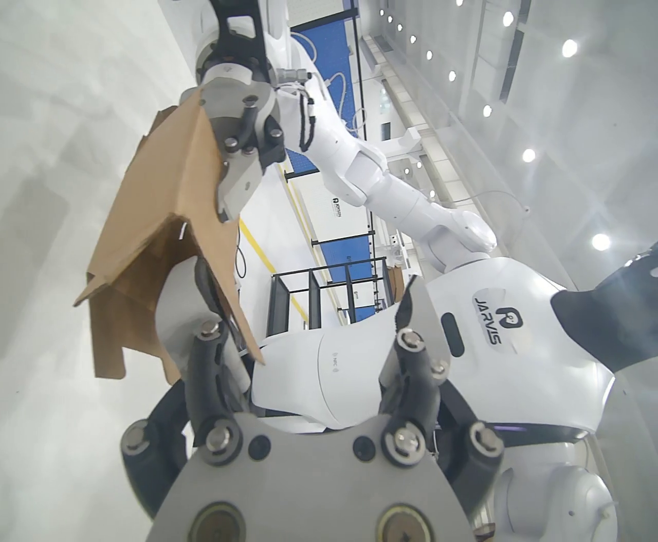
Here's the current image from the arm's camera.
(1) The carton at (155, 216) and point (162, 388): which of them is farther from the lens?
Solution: Point (162, 388).
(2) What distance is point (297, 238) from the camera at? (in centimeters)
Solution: 342.2 cm.
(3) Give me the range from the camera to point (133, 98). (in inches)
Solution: 12.6 in.
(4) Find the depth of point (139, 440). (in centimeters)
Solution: 6.7 cm.
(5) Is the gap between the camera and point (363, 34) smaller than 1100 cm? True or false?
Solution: True.
